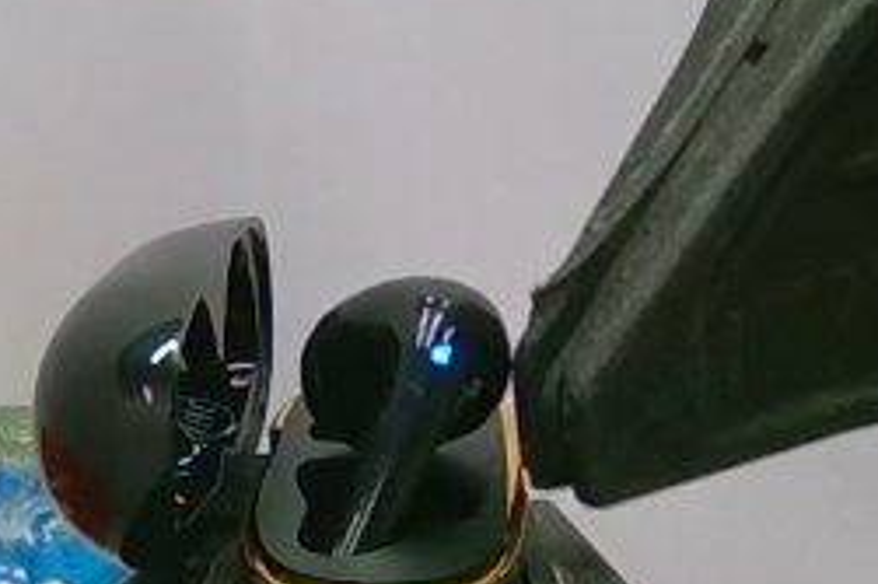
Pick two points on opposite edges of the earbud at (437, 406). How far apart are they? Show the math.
Real span ≈ 1.7 cm
Edge pixels: (317, 428), (503, 394)
Span in the image = sqrt((503 - 317)^2 + (428 - 394)^2) = 189 px
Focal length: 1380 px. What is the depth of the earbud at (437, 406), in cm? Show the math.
Depth = focal length * real span / span in the image = 1380 * 1.7 / 189 = 12.4 cm
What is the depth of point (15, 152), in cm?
86.2
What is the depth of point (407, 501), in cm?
11.6
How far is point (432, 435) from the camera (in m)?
0.118
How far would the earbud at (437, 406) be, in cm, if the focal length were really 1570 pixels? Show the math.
Depth = focal length * real span / span in the image = 1570 * 1.7 / 189 = 14.1 cm
